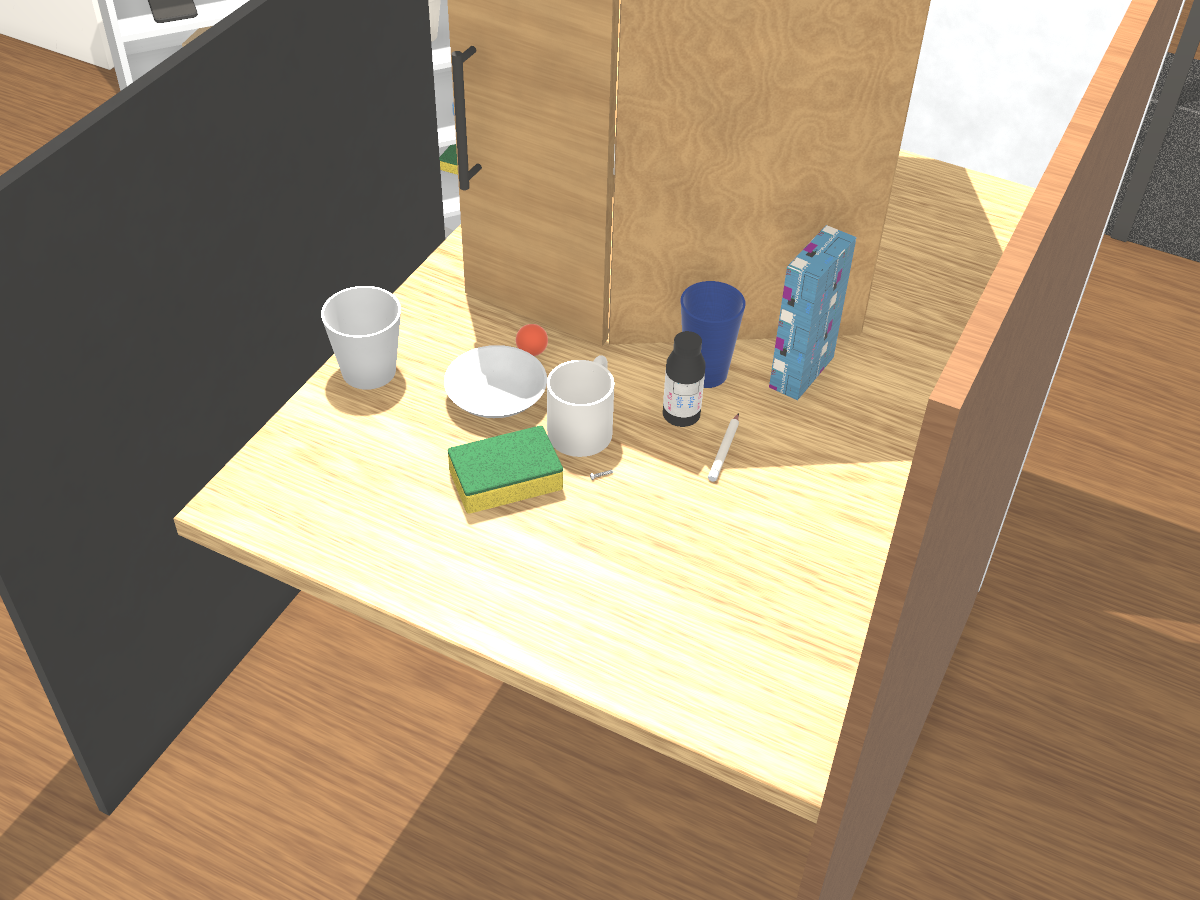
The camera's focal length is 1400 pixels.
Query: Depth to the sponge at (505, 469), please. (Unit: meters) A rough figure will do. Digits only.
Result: 1.5
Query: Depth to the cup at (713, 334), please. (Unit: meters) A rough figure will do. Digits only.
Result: 1.5
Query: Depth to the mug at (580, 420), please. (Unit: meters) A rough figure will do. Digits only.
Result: 1.5
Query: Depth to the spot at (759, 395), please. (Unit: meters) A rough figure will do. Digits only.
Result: 1.6
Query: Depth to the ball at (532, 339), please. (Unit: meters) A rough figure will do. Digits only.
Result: 1.6
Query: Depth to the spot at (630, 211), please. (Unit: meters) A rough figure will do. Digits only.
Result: 1.5
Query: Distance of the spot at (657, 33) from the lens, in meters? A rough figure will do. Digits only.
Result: 1.4
